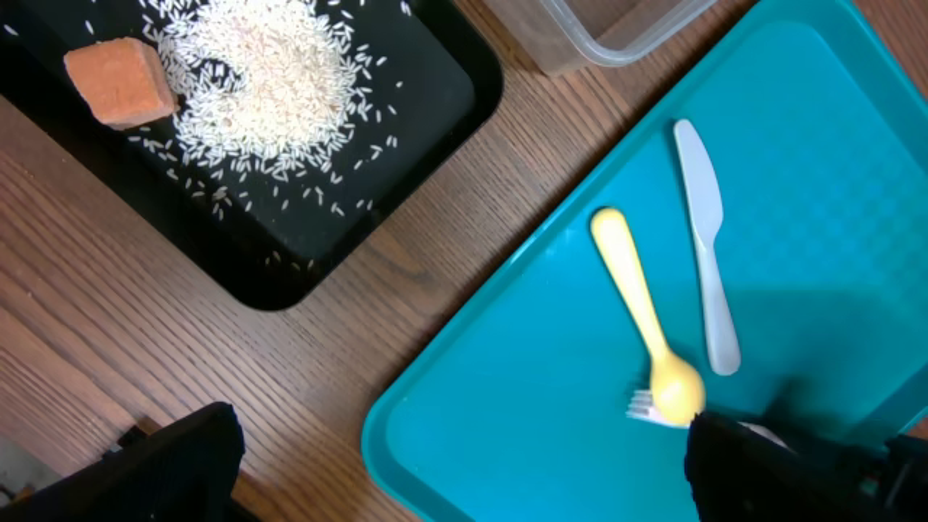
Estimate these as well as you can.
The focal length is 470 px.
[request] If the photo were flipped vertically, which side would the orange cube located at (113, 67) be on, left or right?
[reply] left
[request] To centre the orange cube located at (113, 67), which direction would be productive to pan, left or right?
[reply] left
